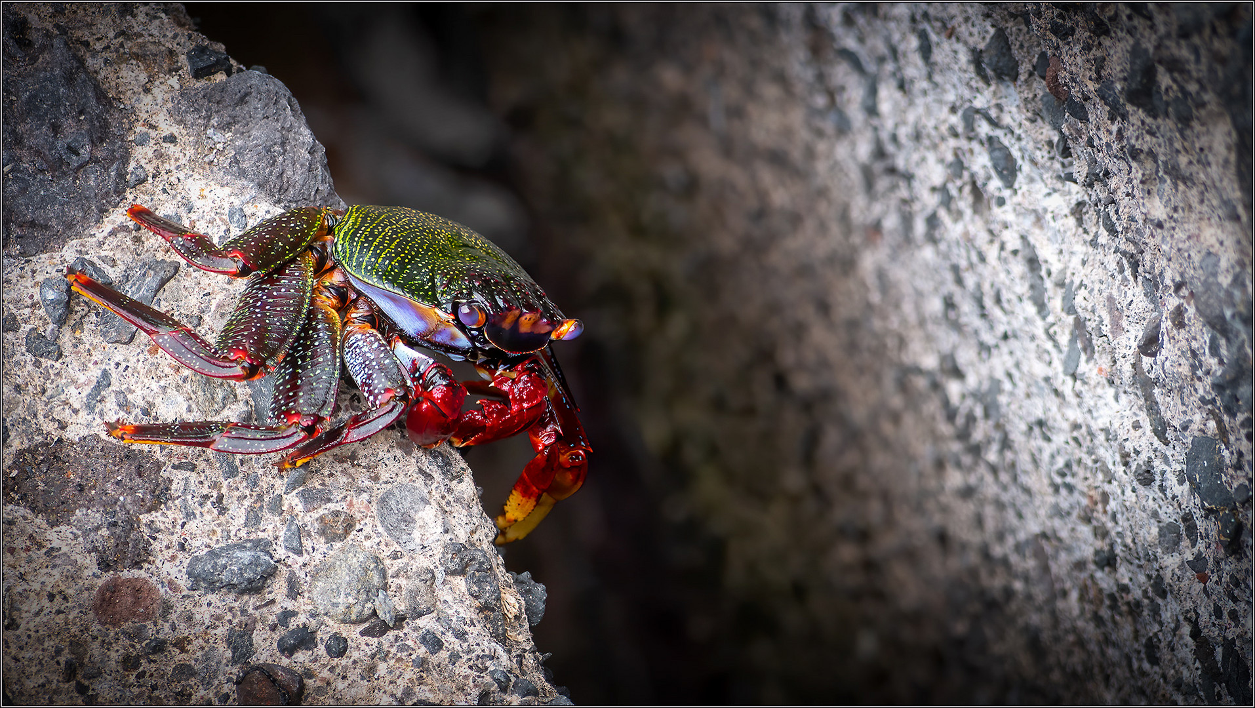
The camera's distance to the embedded pebble @ (233,566) comes out to 191 mm.
Taking depth into account, the crab @ (374,340) and the embedded pebble @ (233,566) are 62 mm apart.
The straight-line distance between the spot at pixel (204,167) and the spot at pixel (1170,354) is 258 mm.
Along the camera's viewing axis, the crab is 200 mm out.
Looking through the camera, the spot at pixel (204,167) is about 217 mm away.
The direct distance between the spot at pixel (308,269) and the spot at pixel (313,228) works out to 11 mm.
The spot at pixel (308,269) has a depth from the camera of 206 mm.
